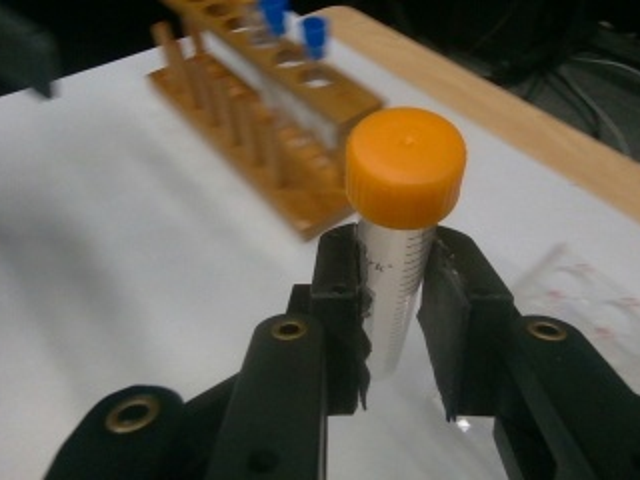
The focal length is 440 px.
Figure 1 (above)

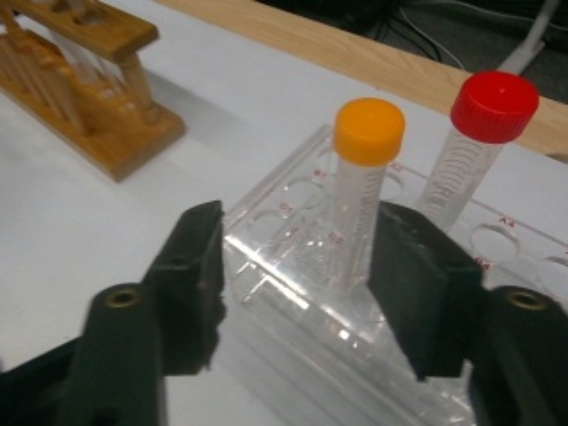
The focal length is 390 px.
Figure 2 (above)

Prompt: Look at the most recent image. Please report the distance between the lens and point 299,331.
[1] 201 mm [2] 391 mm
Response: 1

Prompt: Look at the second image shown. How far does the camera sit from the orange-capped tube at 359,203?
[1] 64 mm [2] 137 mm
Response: 2

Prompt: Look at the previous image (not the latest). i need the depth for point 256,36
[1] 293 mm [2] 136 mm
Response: 1

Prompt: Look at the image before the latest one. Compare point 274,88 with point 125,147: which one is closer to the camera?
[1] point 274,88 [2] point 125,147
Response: 1

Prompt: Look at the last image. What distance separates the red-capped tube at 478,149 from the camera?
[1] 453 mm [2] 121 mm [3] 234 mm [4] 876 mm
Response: 2

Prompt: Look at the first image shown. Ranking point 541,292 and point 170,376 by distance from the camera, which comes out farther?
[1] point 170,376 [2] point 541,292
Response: 1

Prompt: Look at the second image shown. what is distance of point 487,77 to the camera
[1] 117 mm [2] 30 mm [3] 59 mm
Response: 1

